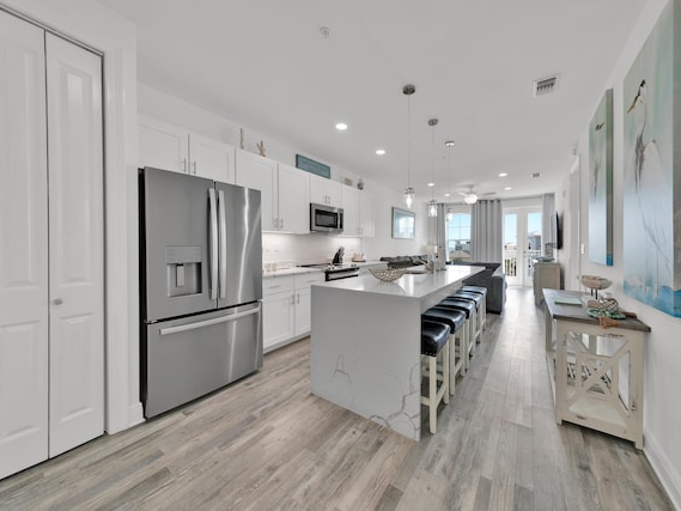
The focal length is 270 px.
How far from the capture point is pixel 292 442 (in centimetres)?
174

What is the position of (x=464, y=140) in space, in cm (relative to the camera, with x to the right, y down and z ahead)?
(170, -156, 361)

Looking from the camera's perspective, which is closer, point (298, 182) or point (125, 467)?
point (125, 467)

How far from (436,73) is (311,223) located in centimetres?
244

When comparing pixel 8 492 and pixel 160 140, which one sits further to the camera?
pixel 160 140

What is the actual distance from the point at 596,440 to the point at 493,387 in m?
0.75

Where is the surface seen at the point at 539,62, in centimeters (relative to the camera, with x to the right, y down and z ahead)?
(157, -151, 205)

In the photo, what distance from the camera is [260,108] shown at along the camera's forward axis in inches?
118

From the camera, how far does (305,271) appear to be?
3.60 meters

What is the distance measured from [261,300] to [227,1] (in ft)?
7.36

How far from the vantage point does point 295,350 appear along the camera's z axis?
130 inches

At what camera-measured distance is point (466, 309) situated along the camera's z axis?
247 cm

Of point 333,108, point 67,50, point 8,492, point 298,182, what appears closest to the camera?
point 8,492

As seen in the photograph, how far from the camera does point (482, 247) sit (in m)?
8.02

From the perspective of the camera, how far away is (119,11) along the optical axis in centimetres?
186

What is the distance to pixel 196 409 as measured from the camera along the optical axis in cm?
214

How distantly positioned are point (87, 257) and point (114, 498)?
132 cm

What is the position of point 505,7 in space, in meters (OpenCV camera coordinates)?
(1.01, -1.50, 1.59)

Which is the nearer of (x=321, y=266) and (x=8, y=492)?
(x=8, y=492)

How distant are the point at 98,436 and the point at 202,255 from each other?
130 cm

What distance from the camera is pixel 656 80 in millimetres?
1295

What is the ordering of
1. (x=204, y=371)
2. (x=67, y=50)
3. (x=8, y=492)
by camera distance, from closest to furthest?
1. (x=8, y=492)
2. (x=67, y=50)
3. (x=204, y=371)

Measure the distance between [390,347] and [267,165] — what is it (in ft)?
8.79
